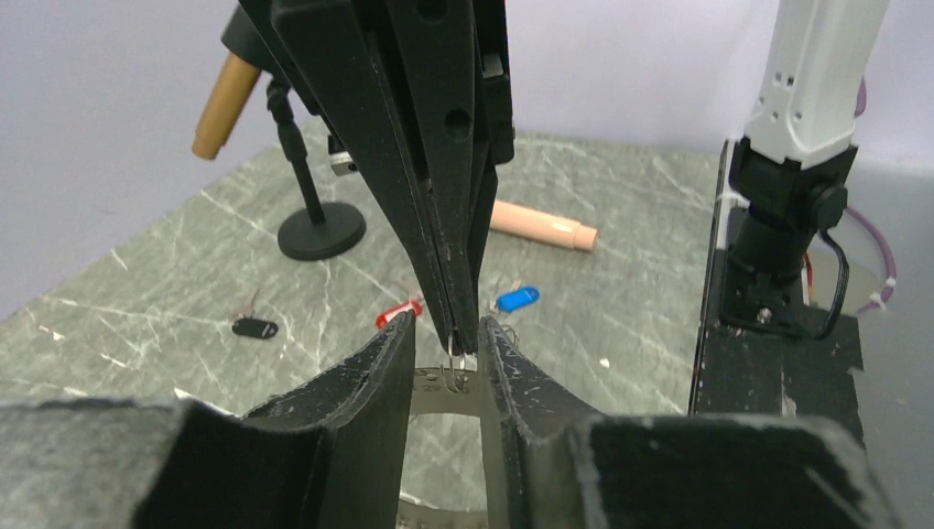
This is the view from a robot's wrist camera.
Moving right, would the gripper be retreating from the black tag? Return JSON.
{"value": true}
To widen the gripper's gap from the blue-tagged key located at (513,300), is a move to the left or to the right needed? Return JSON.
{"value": "left"}
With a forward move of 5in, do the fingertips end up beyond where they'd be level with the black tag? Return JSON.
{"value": false}
